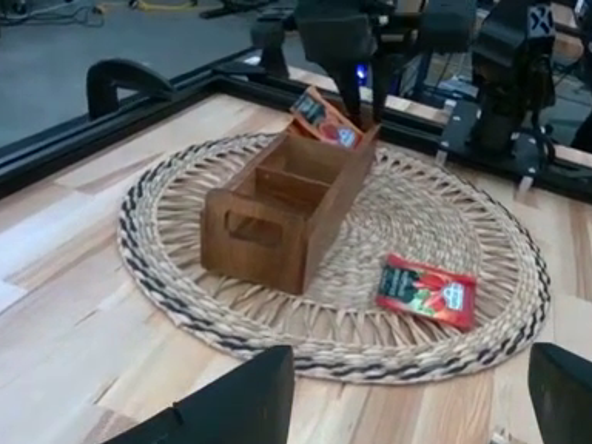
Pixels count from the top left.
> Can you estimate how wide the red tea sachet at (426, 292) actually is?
75 millimetres or so.
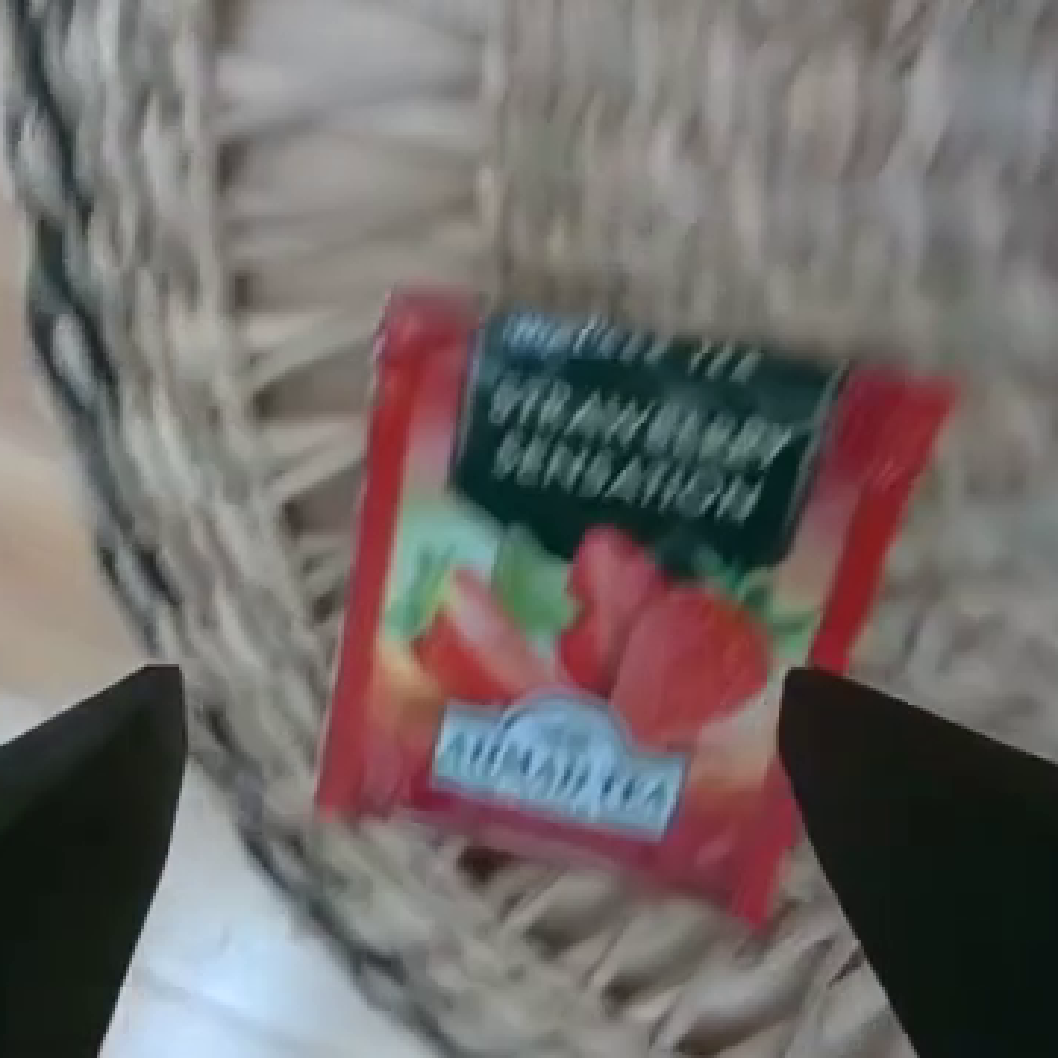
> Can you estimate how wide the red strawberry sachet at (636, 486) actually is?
63 millimetres or so.
